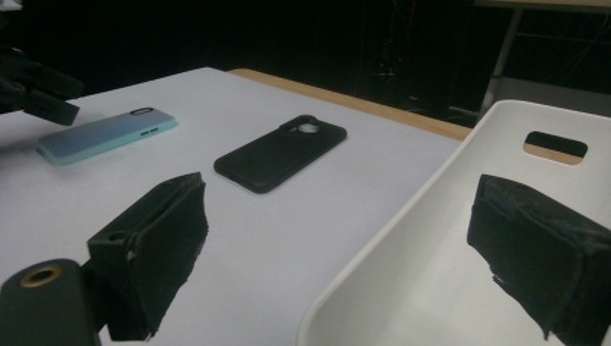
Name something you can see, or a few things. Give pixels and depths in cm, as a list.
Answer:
- tray wall [404, 222]: 14.2 cm

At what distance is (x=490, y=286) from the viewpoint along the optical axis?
0.710ft

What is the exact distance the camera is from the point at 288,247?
0.248 m

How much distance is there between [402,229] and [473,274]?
122 millimetres

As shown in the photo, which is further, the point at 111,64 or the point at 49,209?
the point at 111,64

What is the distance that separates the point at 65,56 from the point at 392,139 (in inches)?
39.34

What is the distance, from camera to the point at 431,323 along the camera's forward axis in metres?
0.194

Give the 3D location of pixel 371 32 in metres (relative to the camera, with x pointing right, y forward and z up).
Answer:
(0.310, 1.443, 0.652)

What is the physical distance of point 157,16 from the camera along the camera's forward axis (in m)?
1.100

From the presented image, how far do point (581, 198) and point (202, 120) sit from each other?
0.428 m

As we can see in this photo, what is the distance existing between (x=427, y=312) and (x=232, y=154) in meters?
0.243

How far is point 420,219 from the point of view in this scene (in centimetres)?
16.4

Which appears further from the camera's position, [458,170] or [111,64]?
[111,64]

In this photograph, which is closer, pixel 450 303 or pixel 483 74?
pixel 450 303

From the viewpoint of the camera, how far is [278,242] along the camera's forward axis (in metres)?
0.252

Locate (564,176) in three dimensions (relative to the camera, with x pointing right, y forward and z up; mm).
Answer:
(210, 250, -3)

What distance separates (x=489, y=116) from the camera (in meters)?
0.229

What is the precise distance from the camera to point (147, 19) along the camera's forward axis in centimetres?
107.4
